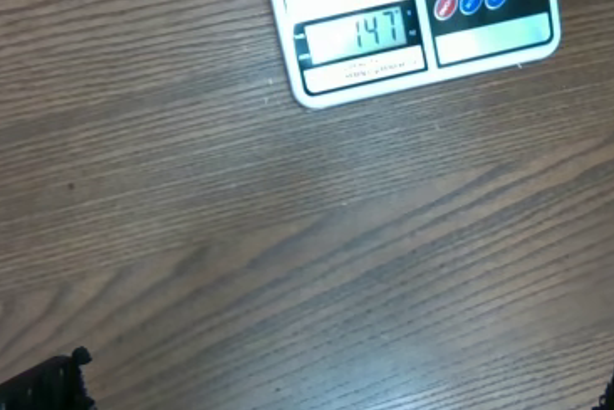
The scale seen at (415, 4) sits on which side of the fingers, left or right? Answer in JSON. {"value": "right"}
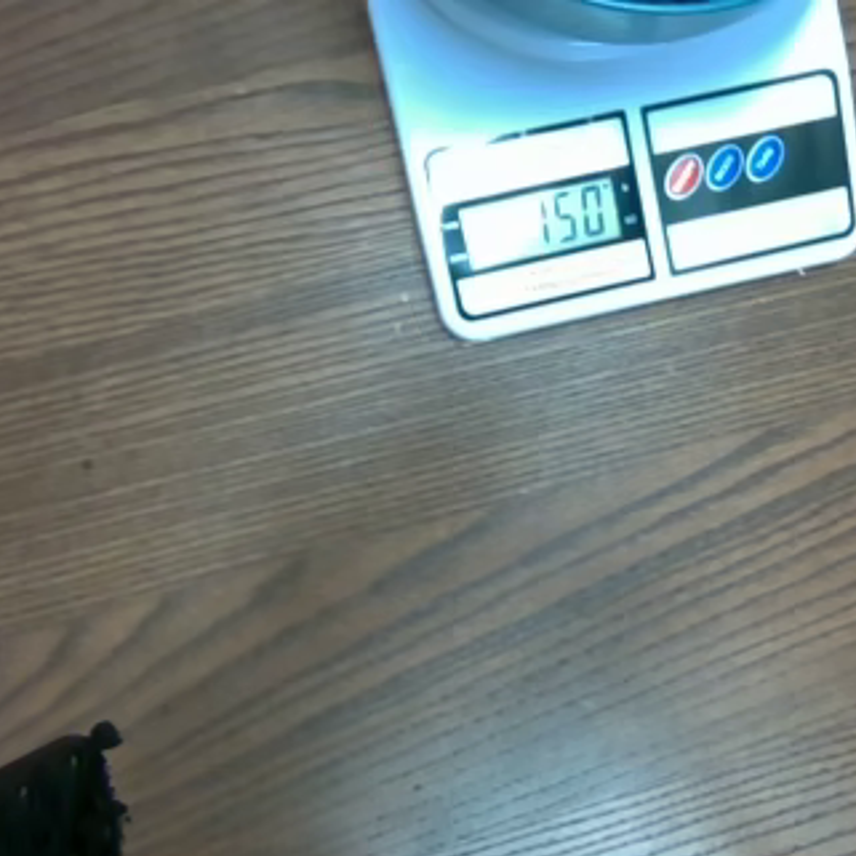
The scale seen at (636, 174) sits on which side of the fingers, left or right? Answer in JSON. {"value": "right"}
